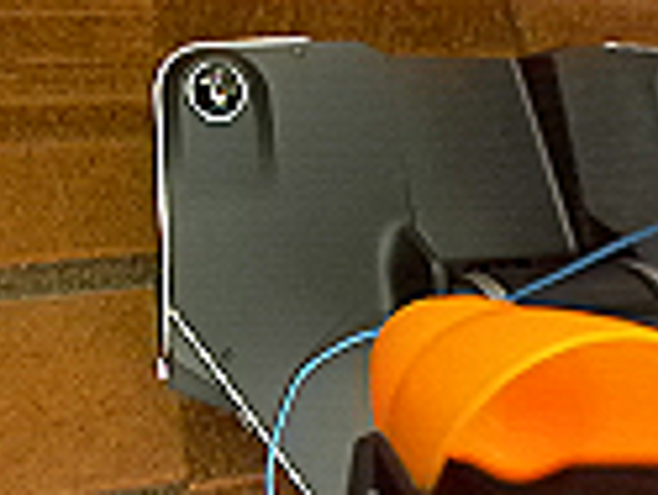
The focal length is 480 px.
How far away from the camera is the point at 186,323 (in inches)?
15.55

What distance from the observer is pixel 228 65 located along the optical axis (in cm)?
43.5

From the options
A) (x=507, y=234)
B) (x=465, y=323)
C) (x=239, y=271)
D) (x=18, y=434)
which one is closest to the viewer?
(x=465, y=323)

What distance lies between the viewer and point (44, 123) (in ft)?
1.663

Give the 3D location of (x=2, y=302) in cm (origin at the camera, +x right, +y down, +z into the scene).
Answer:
(-44.2, 7.5, 62.5)

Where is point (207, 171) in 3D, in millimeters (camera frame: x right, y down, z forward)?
(-109, -69, 424)

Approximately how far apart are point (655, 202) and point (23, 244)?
69.6 centimetres

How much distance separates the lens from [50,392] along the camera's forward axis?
2.077ft

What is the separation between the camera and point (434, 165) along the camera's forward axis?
515mm

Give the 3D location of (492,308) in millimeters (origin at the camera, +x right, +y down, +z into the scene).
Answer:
(55, 21, 166)

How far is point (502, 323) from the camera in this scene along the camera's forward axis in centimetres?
14.3

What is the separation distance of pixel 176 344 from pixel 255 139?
19.7 centimetres

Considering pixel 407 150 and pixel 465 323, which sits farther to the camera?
pixel 407 150

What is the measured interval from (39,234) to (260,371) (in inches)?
11.63

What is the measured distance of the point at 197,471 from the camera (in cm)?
68.8

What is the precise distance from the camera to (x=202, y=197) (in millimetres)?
419

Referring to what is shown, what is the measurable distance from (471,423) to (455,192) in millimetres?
373

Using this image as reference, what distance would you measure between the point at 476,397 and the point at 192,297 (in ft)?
1.048

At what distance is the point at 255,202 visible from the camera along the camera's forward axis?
1.407ft

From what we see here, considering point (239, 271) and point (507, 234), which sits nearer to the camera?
point (239, 271)

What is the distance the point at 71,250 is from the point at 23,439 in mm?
270

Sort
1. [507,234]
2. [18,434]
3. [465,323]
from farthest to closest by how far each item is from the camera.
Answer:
[18,434]
[507,234]
[465,323]
